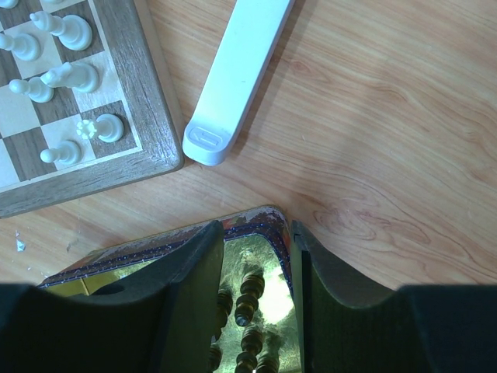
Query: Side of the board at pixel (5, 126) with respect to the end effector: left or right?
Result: left
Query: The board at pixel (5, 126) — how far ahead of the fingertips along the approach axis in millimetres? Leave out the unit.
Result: 90
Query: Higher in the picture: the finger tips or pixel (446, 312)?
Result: the finger tips
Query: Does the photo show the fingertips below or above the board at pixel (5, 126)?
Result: below
